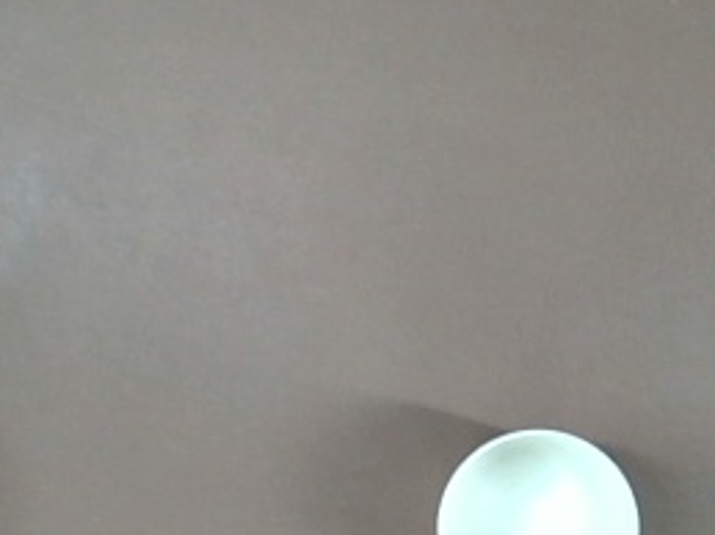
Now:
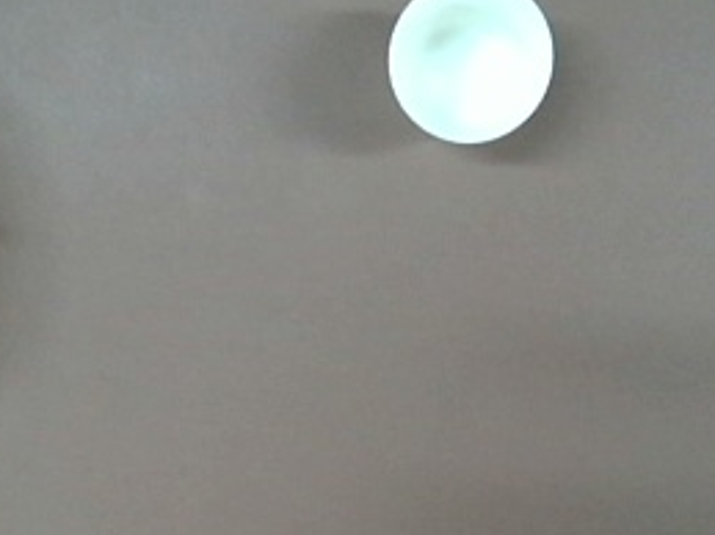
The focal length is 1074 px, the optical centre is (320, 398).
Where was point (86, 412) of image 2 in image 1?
out of view
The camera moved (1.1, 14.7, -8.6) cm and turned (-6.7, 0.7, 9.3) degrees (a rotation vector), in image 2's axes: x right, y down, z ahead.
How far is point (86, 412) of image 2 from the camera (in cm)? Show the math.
Same point in image 1: out of view, so can't triangulate
Depth by eye ≈ 62.3 cm
